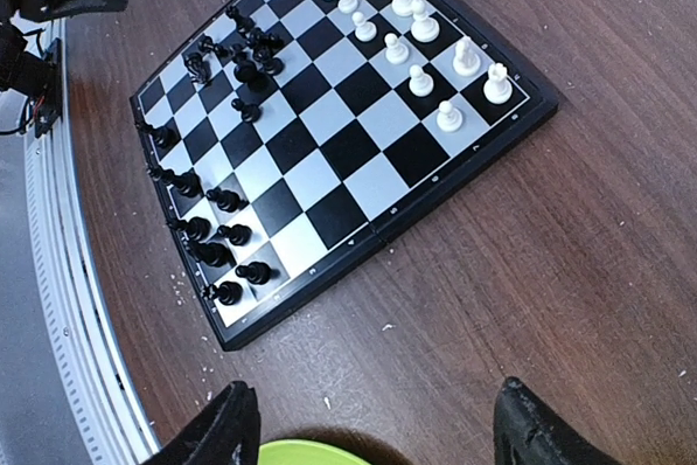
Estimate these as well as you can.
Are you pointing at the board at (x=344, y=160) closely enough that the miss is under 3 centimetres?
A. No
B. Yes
B
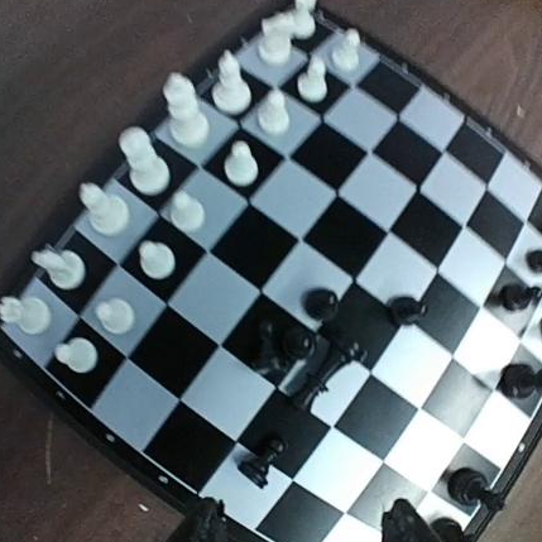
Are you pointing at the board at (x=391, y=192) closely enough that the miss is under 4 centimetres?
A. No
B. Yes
A
